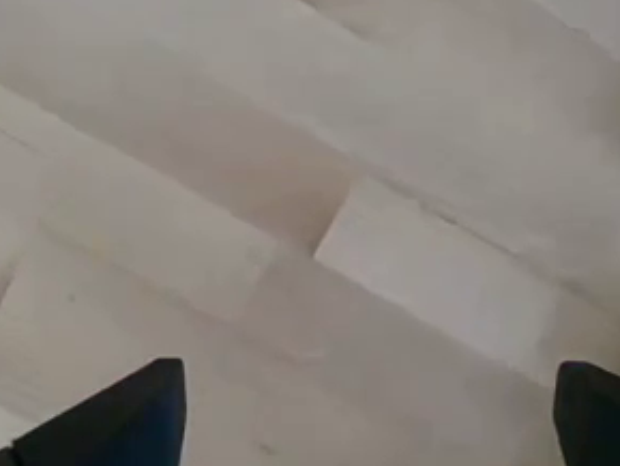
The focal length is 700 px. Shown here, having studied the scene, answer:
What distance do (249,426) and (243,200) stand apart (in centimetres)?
11.1

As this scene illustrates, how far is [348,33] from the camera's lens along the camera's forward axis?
29.6 cm

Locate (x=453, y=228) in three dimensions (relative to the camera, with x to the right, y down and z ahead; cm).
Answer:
(6.5, -0.2, 31.4)

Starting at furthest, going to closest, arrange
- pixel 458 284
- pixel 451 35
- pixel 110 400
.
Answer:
pixel 458 284
pixel 451 35
pixel 110 400

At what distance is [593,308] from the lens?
32.2 centimetres

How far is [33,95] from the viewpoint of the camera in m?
0.302

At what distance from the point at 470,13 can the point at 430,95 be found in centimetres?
3.6

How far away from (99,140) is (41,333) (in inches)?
3.79

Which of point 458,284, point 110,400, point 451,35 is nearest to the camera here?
point 110,400

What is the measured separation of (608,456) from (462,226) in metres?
0.229

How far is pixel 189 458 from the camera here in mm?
340

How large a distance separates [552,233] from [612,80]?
69mm

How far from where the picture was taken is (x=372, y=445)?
0.338 metres

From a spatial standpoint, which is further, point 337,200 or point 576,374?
point 337,200

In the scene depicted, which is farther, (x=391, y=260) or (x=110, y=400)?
(x=391, y=260)

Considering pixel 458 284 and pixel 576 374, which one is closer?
pixel 576 374

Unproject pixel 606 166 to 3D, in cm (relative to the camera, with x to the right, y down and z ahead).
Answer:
(13.0, -2.9, 30.8)

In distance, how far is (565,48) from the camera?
0.297m

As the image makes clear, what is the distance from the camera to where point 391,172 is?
0.309 m

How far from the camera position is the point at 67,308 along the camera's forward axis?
32.3 cm

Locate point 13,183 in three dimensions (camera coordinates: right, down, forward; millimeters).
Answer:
(-131, -22, 310)

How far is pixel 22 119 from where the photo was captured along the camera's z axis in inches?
11.98

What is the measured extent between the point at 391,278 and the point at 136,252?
11.7cm
